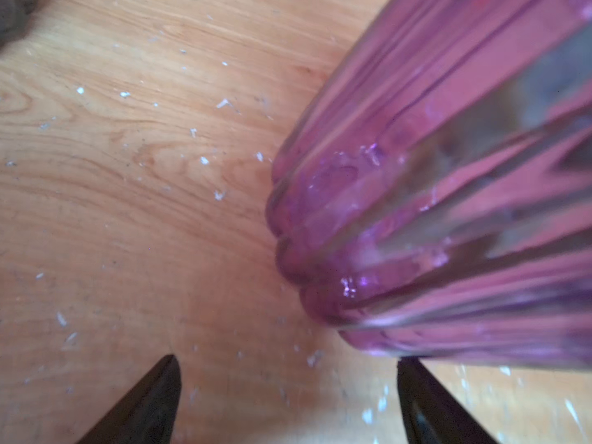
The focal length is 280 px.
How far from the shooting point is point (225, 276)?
4.82 inches

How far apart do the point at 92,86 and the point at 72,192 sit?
50mm

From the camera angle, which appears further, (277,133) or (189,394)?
(277,133)

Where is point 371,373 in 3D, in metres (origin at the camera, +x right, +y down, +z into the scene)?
(0.034, 0.064, 0.130)

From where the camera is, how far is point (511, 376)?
0.485 feet

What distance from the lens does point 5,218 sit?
0.10 meters

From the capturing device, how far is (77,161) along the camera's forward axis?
4.59 inches

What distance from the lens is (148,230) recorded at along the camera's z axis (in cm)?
11.8

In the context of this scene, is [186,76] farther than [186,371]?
Yes

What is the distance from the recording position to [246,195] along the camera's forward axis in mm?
133

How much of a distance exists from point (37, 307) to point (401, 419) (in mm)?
156

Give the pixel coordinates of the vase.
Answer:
(484, 187)

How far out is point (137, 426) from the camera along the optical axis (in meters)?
0.07

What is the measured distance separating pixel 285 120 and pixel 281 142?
13 millimetres

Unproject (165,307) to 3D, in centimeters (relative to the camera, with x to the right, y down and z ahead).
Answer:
(-5.4, 3.3, 11.4)

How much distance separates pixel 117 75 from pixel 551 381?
10.49 inches

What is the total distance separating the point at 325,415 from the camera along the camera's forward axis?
12.1cm
